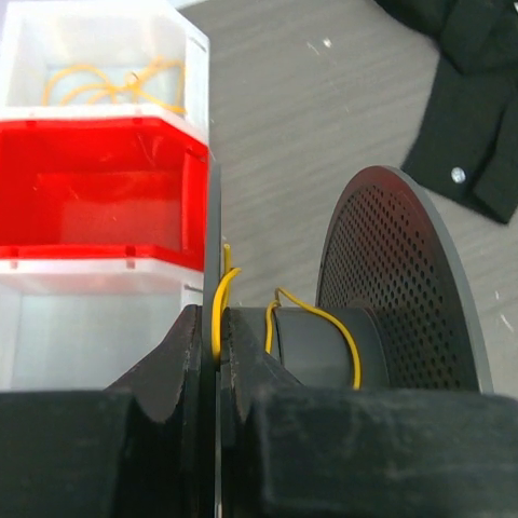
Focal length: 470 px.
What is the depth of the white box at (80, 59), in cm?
42.0
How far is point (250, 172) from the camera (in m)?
0.455
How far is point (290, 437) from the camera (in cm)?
3.1
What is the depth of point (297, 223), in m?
0.439
